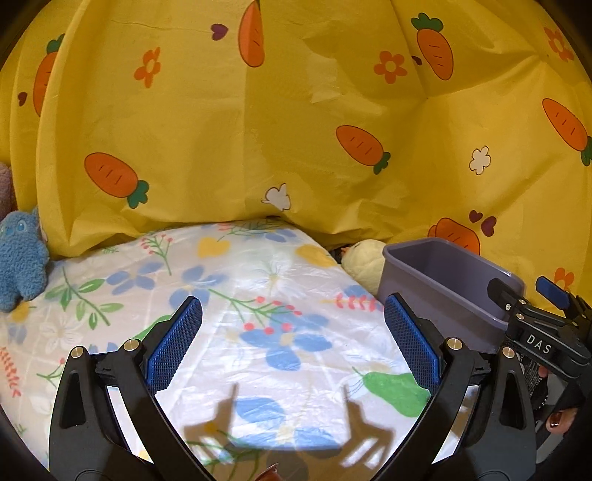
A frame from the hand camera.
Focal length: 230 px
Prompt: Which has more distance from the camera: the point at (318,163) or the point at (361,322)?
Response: point at (318,163)

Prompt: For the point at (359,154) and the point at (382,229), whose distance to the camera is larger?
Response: point at (382,229)

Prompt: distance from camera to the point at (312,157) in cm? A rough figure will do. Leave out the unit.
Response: 47

